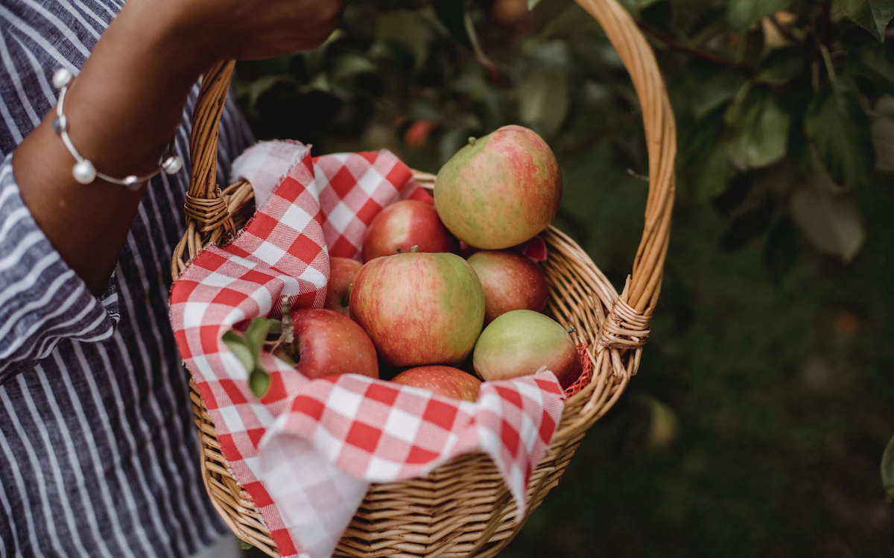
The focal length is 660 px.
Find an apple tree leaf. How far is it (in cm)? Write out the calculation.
Position in the image: (841, 134)
Edges: (827, 83), (857, 187)
Size in pixels = √((857 − 827)² + (187 − 83)²) = 108 px
Physical size ≈ 8.3 cm
Distance = focal length × physical size ÷ size in pixels = 660 × 8.3 ÷ 108 = 50.7 cm
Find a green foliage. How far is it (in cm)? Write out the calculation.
Position in the image: (253, 352)
Edges: (251, 320), (255, 396)
Size in pixels = √((255 − 251)² + (396 − 320)²) = 76 px
Physical size ≈ 3.9 cm
Distance = focal length × physical size ÷ size in pixels = 660 × 3.9 ÷ 76 = 33.9 cm
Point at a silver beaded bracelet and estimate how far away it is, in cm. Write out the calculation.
Position in the image: (86, 165)
Edges: (56, 114), (147, 179)
Size in pixels = √((147 − 56)² + (179 − 114)²) = 112 px
Physical size ≈ 5.7 cm
Distance = focal length × physical size ÷ size in pixels = 660 × 5.7 ÷ 112 = 33.6 cm
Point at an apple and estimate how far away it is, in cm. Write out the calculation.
Position in the image: (419, 307)
Edges: (350, 293), (483, 321)
Size in pixels = √((483 − 350)² + (321 − 293)²) = 136 px
Physical size ≈ 8.9 cm
Distance = focal length × physical size ÷ size in pixels = 660 × 8.9 ÷ 136 = 43.2 cm
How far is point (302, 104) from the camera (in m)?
0.588
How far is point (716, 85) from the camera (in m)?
0.576
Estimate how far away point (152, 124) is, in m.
0.343
